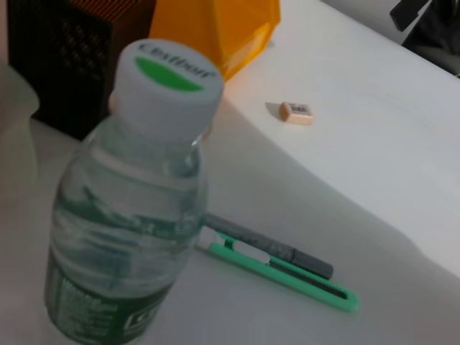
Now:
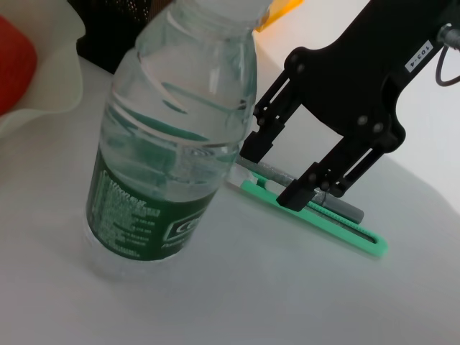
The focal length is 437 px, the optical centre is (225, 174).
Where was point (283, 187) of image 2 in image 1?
[251, 246]
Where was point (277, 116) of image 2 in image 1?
moved
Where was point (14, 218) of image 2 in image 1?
out of view
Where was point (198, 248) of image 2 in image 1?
[165, 319]
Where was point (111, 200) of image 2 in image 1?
[67, 297]
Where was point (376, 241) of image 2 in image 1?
[346, 297]
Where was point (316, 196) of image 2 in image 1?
[285, 253]
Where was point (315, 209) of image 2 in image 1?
[284, 267]
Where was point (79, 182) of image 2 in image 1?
[41, 257]
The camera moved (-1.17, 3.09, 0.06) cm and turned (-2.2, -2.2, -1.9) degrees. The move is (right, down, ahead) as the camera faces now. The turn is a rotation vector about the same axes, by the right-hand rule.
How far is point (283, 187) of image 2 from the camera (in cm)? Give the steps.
Same point in image 1: (251, 246)
Lens distortion: small
Without the rotation = (251, 246) rotated by (2.2, 2.2, 1.9) degrees = (266, 230)
Shift in y = 230 - 187 = 43 px
Pixels from centre = 230 - 174 = 56 px
Depth = (focal length * move down - pixels from centre * move ahead) / shift = (437 * 3.09 - 56 * 0.06) / 43 = (1350.33 - 3.36) / 43 = 1346.97 / 43 = 31.3 cm
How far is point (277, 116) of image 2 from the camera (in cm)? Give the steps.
Same point in image 1: it moved, so can't triangulate
Depth by eye: about 28.6 cm
